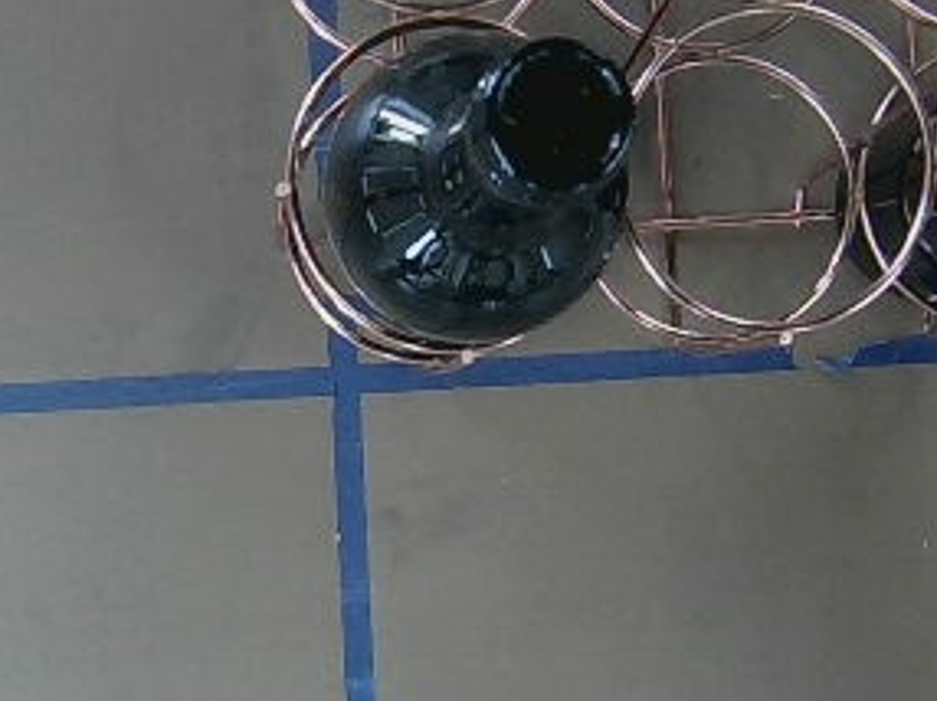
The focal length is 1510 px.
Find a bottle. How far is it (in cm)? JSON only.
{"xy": [483, 145], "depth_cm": 25.8}
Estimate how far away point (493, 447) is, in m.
0.518
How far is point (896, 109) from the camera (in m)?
0.493
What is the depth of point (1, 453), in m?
0.507
